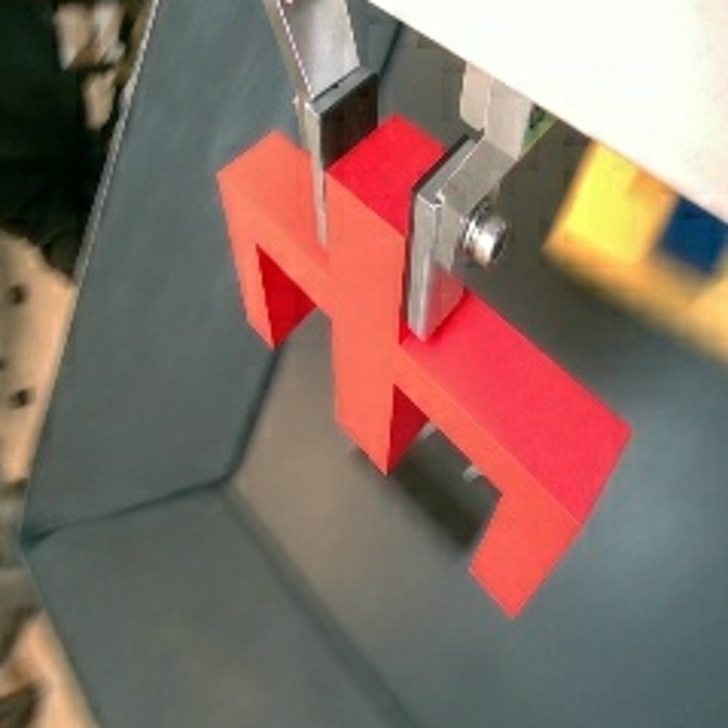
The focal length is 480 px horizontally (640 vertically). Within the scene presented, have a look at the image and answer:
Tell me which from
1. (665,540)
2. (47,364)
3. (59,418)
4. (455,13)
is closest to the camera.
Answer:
(455,13)

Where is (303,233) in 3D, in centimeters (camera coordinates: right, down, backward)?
(-2.2, -3.5, -16.8)

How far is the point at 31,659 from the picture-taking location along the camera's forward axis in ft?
5.976

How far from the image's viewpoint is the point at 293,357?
530 millimetres

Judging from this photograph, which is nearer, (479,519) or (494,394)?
(494,394)

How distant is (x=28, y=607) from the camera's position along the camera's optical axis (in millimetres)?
1299

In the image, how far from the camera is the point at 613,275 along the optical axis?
13.13 inches

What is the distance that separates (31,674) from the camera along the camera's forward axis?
5.924 ft

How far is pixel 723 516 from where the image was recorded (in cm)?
33.3

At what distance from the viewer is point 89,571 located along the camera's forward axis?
517 mm

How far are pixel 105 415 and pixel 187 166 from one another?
0.226 m

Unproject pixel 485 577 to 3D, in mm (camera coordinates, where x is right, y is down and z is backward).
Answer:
(42, 55, -164)

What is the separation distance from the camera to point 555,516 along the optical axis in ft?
0.411

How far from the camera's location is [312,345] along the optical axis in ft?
1.700

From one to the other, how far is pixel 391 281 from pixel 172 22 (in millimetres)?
428

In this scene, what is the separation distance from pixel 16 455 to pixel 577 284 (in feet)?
7.742

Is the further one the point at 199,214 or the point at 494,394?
the point at 199,214

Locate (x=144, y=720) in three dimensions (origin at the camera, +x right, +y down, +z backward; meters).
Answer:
(-0.207, 0.253, -0.442)

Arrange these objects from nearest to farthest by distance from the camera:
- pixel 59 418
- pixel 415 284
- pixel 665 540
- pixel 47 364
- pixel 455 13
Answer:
pixel 455 13 → pixel 415 284 → pixel 665 540 → pixel 59 418 → pixel 47 364

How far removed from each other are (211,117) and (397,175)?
39.8 cm

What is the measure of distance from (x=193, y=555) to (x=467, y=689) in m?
0.309

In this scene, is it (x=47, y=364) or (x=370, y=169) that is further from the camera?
(x=47, y=364)

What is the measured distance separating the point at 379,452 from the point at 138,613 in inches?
16.92
